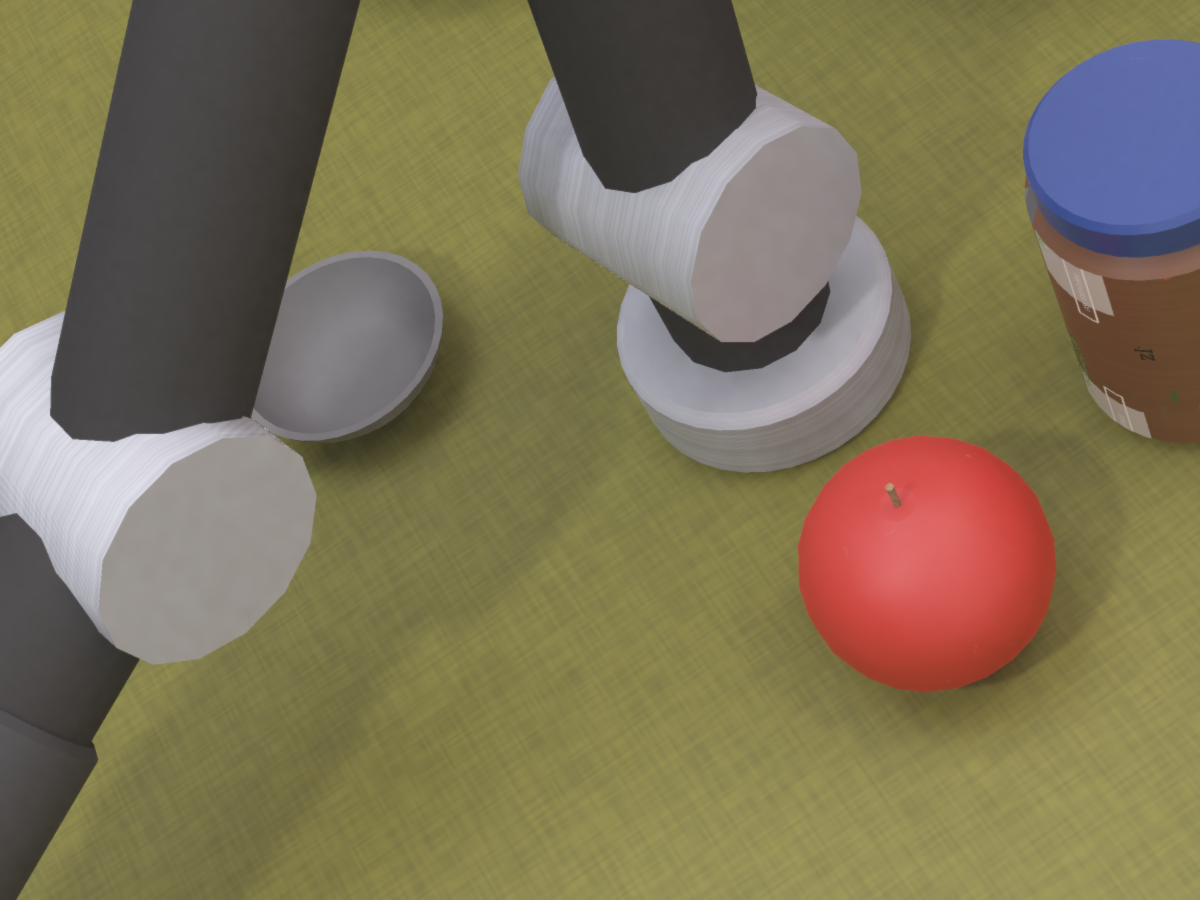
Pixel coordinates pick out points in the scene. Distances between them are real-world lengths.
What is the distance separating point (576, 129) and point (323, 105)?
12.3cm

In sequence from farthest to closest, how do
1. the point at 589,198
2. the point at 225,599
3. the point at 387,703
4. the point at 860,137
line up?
the point at 860,137 > the point at 387,703 > the point at 589,198 > the point at 225,599

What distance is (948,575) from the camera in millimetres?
735

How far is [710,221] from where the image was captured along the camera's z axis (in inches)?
29.45

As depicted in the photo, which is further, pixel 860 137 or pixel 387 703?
pixel 860 137

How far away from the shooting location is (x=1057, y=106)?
0.745 metres

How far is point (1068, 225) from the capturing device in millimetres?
727

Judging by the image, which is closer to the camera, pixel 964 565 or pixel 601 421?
pixel 964 565

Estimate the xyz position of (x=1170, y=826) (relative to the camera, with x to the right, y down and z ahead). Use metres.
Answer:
(0.166, 0.110, 0.741)

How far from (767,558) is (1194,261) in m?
0.184

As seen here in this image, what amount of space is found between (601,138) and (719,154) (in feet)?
0.115

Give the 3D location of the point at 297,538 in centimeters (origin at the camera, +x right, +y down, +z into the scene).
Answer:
(-8.7, 2.5, 72.9)

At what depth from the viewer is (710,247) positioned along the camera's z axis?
0.754 meters

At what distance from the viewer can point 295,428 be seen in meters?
0.916

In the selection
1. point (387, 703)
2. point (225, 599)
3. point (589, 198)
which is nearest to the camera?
point (225, 599)

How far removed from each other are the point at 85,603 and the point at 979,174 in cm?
36.3

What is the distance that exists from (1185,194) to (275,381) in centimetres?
36.2

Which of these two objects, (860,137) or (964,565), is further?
(860,137)

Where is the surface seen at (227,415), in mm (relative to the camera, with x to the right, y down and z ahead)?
(-102, -9, 699)

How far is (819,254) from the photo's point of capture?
0.794 meters

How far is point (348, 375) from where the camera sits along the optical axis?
934 mm

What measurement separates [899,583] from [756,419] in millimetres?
107

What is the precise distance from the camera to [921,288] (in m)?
0.872
